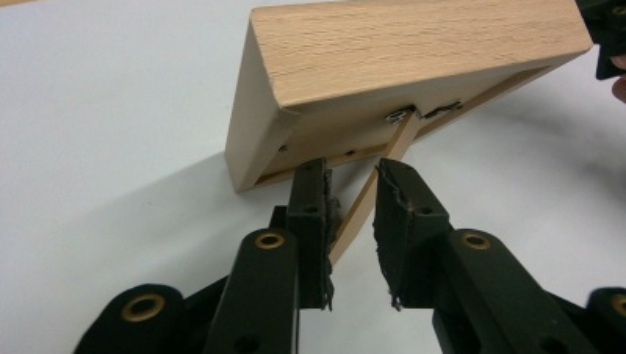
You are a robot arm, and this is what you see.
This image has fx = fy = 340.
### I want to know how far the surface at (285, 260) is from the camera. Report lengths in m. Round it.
0.06 m

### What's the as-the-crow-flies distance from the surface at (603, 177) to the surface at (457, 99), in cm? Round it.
18 cm

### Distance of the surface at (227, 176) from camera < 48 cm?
Yep

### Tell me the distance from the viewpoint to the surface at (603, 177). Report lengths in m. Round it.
0.24 m

